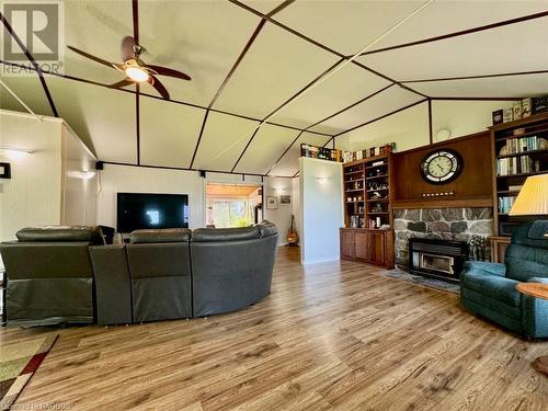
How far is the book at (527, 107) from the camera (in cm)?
316.0
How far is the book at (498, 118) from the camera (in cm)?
342.9
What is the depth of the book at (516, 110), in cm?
325.6
